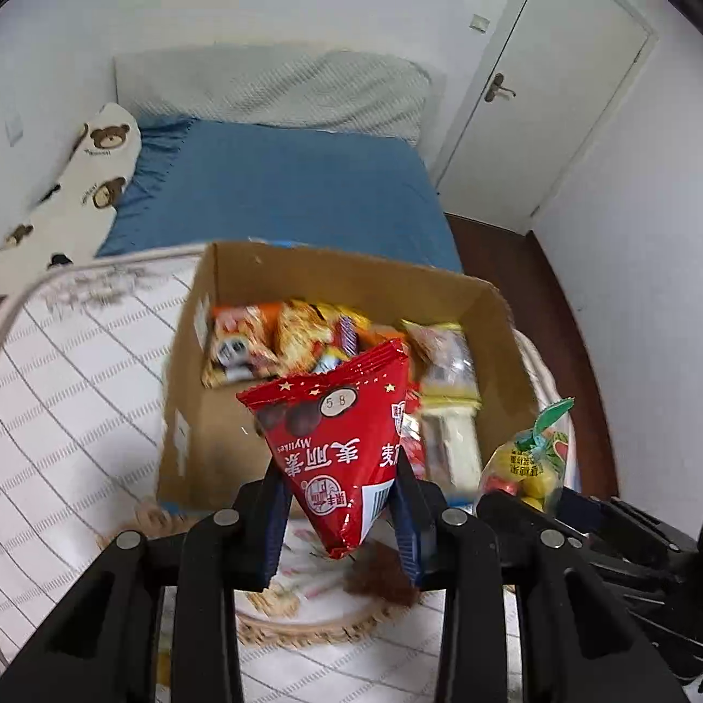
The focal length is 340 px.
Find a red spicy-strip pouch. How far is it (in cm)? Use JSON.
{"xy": [332, 428], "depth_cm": 10.3}
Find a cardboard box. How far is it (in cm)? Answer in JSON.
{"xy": [212, 445], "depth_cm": 31.2}
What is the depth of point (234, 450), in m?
0.317
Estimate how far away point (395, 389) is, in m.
0.109
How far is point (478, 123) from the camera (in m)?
1.360
